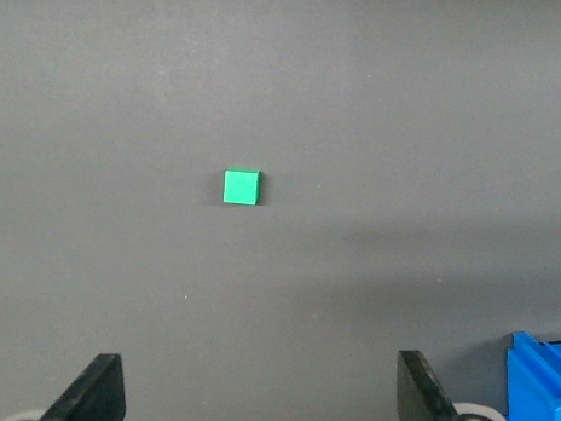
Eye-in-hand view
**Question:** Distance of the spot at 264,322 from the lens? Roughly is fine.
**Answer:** approx. 0.58 m

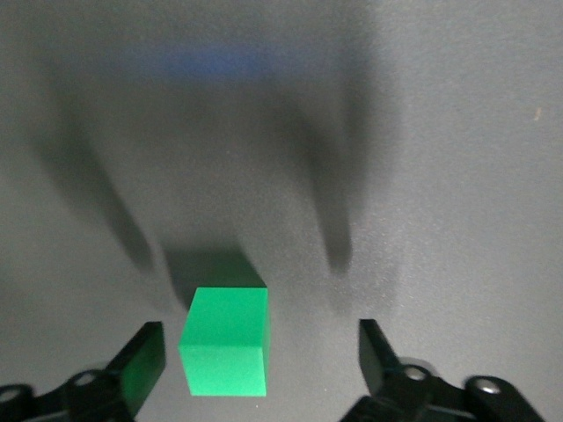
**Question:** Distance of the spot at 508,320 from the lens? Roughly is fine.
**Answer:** approx. 0.17 m

